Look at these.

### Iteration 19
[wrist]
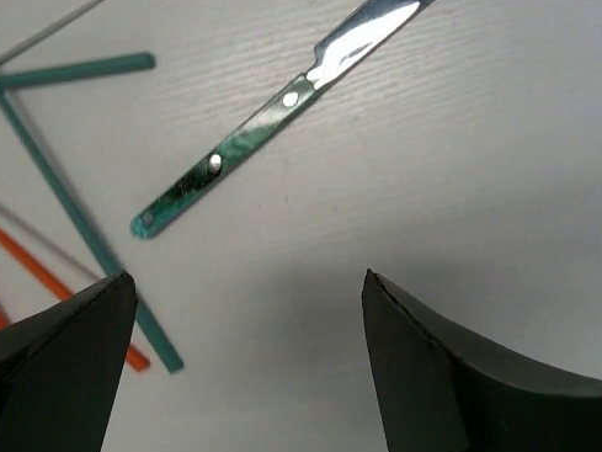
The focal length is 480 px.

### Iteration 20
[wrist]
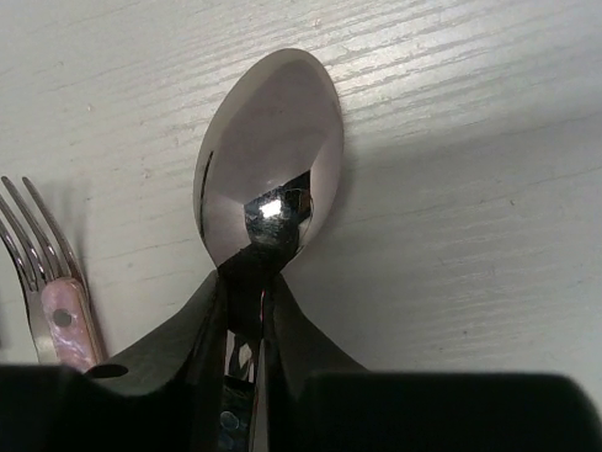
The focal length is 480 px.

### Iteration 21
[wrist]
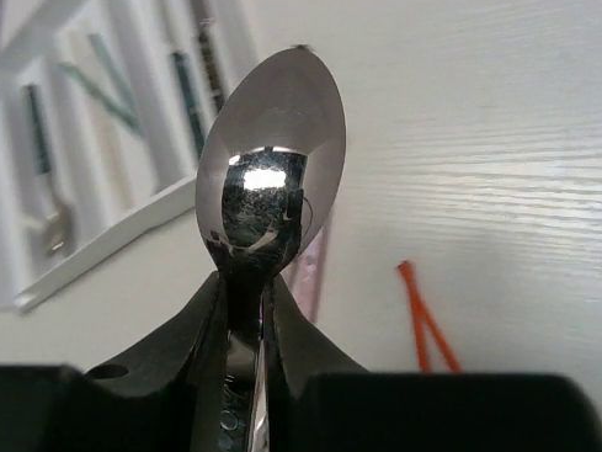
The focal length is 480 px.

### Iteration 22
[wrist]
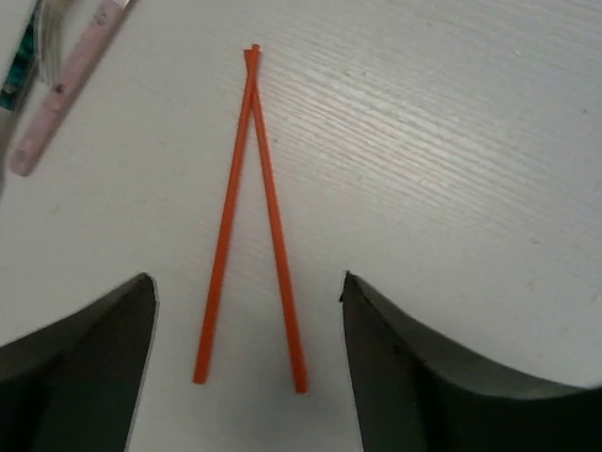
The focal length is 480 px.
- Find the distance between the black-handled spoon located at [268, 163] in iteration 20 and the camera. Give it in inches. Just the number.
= 5.1
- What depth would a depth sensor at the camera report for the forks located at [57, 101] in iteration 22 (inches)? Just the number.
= 10.6
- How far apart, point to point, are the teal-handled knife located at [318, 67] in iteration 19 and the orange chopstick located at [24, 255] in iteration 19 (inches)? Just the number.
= 7.3
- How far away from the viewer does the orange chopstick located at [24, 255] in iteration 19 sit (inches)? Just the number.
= 10.0
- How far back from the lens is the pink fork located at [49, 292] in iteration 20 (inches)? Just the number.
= 5.8
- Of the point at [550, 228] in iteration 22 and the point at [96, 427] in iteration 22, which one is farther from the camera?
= point at [550, 228] in iteration 22
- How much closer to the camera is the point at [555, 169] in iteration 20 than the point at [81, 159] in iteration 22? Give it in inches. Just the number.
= 5.5
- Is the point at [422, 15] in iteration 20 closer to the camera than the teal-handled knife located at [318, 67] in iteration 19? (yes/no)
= Yes.
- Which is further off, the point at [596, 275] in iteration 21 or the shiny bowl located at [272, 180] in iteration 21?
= point at [596, 275] in iteration 21
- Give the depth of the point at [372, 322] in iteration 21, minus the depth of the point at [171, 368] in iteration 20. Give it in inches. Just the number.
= 9.3
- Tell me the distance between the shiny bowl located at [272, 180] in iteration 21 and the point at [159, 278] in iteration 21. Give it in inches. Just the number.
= 11.7
